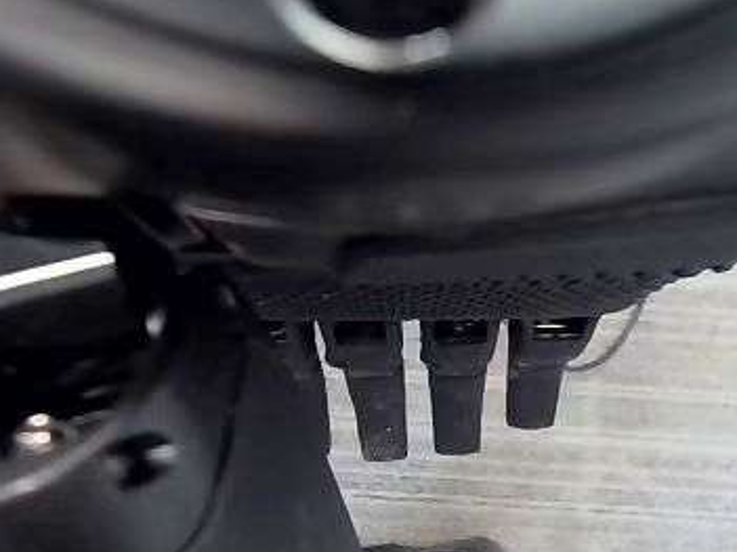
Compute the depth of the surface at (397, 508) in camera coordinates. Give it in inches. About 23.4 in from the camera.
What's the distance to the surface at (719, 460) from the camera position? Give it in inches. I'd estimate 22.0 in.
I want to know how far the surface at (265, 500) is from the camera. Give it in inches. Its depth is about 2.5 in.
What depth does the camera see the surface at (519, 208) at? Give it in inches. The depth is 2.5 in.
Is the camera more than 11 in away from the surface at (702, 303)? Yes
Guess how far the surface at (89, 393) is from the lens. Give it in inches. Its depth is about 2.2 in.
Need depth of the surface at (341, 194) from the camera. Give it in inches. 2.4 in.
